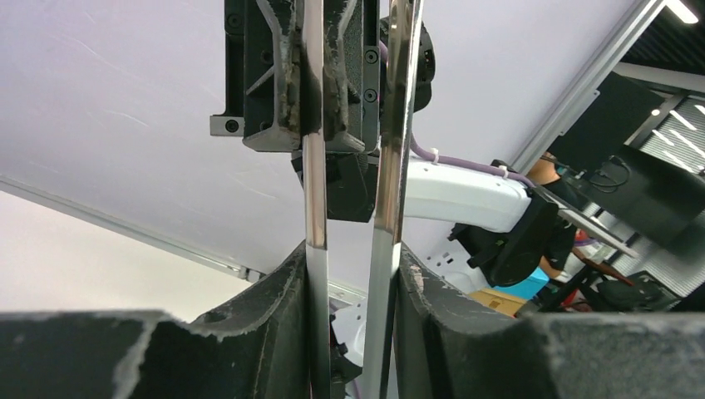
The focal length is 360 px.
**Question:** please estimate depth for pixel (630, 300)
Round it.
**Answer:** 328 cm

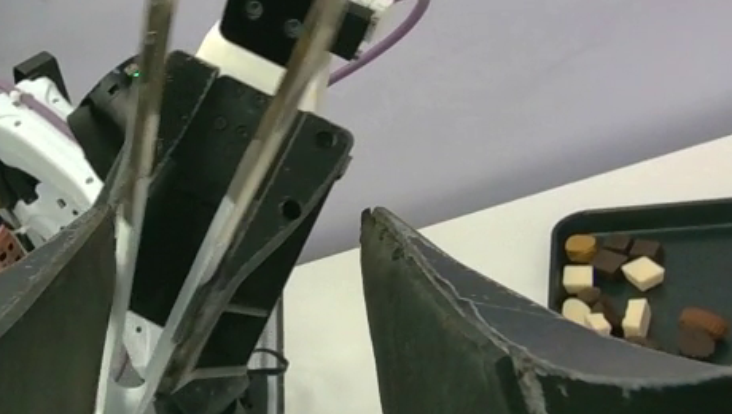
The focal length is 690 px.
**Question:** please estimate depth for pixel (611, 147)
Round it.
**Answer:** 93 cm

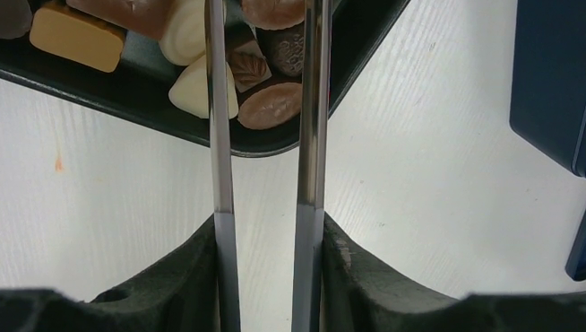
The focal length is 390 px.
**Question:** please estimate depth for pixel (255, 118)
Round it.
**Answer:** 19 cm

